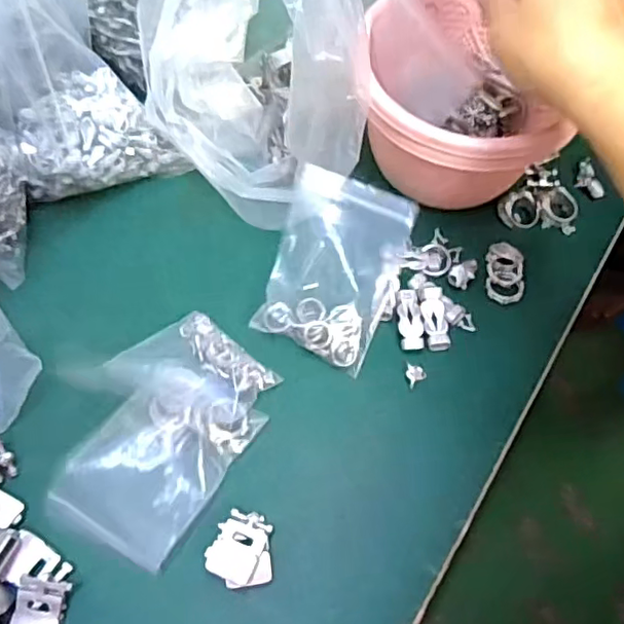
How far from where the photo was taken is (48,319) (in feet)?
1.33

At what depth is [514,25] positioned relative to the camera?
0.30m

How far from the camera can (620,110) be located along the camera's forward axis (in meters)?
0.27

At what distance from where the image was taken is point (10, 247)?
41.9 centimetres

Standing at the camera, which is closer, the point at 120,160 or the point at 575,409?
the point at 120,160

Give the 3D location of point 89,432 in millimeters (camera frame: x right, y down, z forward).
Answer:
(-132, 74, 365)

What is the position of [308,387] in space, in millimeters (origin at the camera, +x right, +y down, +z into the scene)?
(-1, 49, 385)

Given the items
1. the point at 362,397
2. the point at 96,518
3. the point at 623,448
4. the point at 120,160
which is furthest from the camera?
the point at 623,448

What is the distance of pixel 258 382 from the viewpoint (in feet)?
1.25

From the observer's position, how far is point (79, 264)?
42.9 cm

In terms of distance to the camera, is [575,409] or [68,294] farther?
[575,409]

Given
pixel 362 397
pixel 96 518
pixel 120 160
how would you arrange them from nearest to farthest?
pixel 96 518 → pixel 362 397 → pixel 120 160

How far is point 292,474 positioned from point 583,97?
0.819 feet

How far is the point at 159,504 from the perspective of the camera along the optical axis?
1.117 feet

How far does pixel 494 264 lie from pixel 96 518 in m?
0.30

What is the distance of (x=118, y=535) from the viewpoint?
33.3 cm

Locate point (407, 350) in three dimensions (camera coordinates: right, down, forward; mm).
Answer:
(63, 27, 396)

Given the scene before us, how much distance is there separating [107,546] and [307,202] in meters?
0.24

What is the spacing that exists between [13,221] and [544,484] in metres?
0.92

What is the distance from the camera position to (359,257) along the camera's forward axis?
40.0 cm

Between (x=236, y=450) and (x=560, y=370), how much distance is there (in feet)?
2.71

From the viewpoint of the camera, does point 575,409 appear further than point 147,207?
Yes

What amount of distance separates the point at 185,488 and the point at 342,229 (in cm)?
18.7
